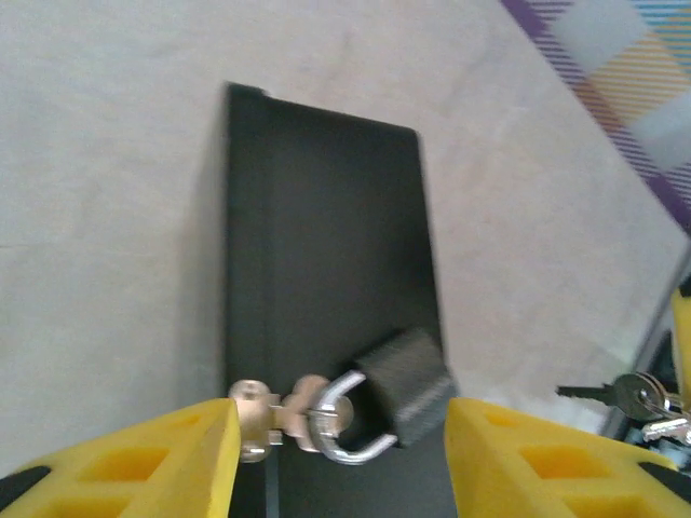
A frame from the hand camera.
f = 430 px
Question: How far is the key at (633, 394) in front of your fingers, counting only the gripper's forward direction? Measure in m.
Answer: About 0.042 meters along the axis.

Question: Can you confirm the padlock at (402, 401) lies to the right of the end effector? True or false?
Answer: True

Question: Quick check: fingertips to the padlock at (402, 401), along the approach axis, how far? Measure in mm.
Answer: Approx. 33 millimeters.

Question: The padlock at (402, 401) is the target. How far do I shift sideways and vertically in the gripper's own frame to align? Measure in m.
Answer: Shift 0.019 meters to the right and 0.027 meters down.

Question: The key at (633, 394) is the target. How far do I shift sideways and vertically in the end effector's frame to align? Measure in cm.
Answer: To center the key at (633, 394) on the tool axis, the gripper moves 10.1 centimeters to the right and 3.4 centimeters down.

